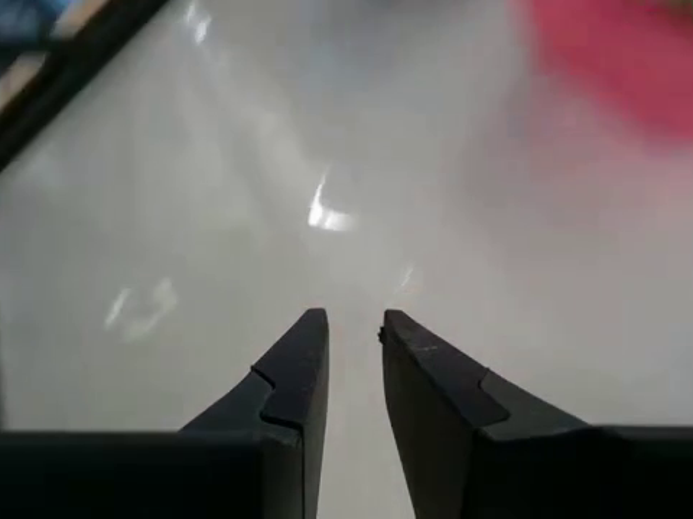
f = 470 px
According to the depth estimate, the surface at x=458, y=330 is 24.1 centimetres from the camera.
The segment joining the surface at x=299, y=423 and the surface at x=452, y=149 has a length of 24.3 centimetres.
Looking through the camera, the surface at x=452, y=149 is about 27.7 centimetres away.
